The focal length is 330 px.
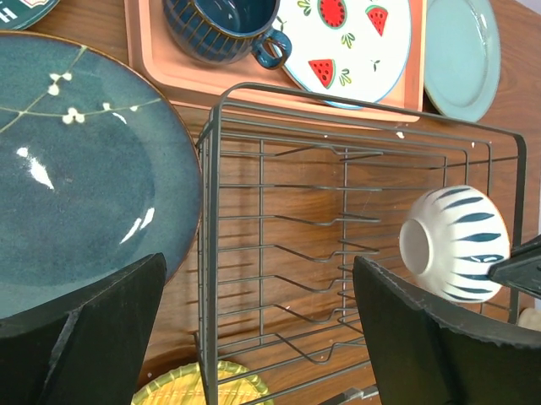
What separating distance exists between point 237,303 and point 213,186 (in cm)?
17.6

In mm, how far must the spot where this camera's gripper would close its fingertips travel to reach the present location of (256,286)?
210

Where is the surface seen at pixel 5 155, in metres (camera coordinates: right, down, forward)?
(-0.191, -0.035, 0.230)

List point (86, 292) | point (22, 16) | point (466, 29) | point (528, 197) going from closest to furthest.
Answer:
point (86, 292) → point (22, 16) → point (466, 29) → point (528, 197)

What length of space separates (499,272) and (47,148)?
362 millimetres

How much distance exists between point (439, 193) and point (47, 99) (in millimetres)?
332

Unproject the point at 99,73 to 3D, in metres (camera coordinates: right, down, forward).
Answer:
(-0.131, -0.098, 0.242)

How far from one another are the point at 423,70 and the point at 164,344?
427mm

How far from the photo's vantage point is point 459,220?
0.28 metres

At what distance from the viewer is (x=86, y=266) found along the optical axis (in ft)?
0.84

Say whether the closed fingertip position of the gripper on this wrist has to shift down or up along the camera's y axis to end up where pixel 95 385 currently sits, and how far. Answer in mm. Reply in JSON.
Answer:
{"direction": "down", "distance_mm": 25}

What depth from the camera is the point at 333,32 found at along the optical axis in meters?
0.35

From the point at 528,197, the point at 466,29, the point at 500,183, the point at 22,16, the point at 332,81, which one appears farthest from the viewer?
the point at 528,197

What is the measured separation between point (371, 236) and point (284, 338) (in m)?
0.17

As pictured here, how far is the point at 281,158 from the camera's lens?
1.165 ft

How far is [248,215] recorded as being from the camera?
13.33 inches

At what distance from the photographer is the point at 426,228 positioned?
0.977ft

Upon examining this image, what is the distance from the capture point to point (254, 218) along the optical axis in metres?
0.34

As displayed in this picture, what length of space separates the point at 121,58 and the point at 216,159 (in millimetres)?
151

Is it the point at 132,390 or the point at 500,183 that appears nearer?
the point at 132,390

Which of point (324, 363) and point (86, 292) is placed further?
point (324, 363)

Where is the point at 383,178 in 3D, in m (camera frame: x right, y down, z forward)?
(0.143, -0.036, 0.438)

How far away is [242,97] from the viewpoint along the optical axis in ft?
0.96

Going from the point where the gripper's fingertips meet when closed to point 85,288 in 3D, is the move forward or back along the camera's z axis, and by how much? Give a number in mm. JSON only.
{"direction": "back", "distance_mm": 49}

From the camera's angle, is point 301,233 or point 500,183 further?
point 500,183

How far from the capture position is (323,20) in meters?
0.34

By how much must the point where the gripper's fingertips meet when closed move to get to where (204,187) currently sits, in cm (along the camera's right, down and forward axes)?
(-5.3, -4.0, 13.5)
